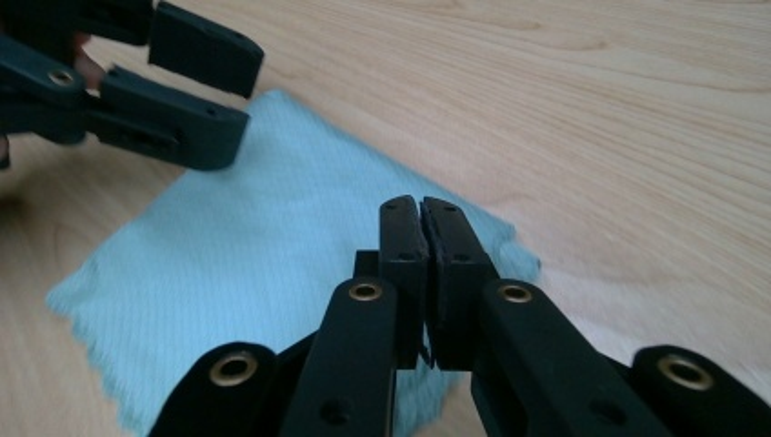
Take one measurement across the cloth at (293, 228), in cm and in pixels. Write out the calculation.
Actual span ≈ 14.1 cm
Edges: (69, 318), (422, 177)
Span in pixels = √((422 - 69)² + (318 - 177)²) = 380 px
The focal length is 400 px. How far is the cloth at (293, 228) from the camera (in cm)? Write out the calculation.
Distance = focal length · actual span / span in pixels = 400 · 14.1 / 380 = 14.8 cm
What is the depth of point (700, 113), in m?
0.151
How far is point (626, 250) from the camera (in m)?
0.126
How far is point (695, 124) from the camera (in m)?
0.149
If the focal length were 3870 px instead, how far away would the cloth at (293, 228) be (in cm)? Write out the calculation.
Distance = focal length · actual span / span in pixels = 3870 · 14.1 / 380 = 143.6 cm
